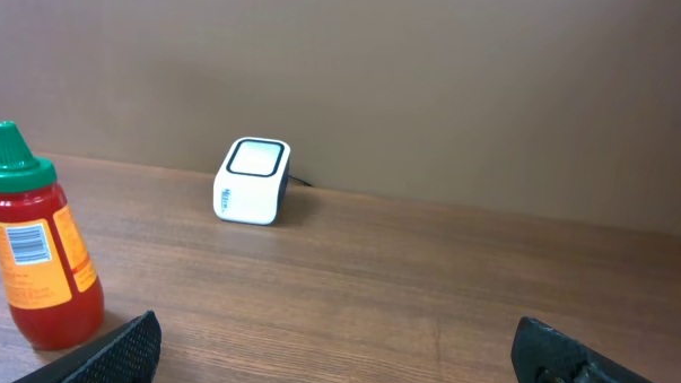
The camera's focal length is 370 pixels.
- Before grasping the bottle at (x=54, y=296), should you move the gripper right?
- No
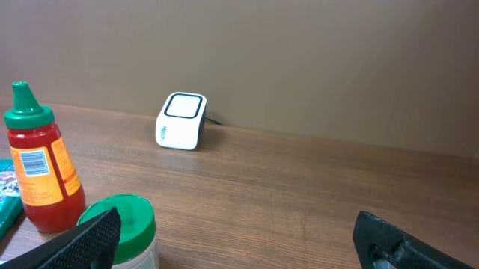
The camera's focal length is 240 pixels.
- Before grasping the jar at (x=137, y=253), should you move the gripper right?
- No
